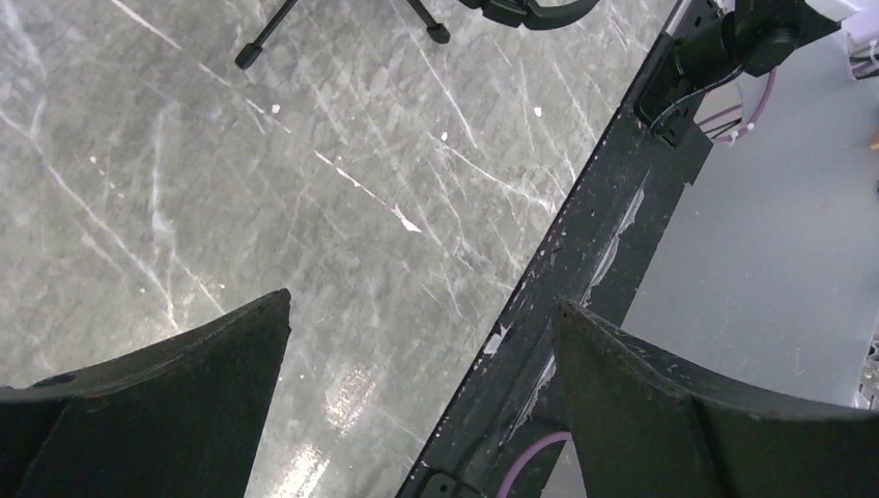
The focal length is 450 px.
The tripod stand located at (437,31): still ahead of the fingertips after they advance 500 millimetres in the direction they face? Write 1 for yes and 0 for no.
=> 0
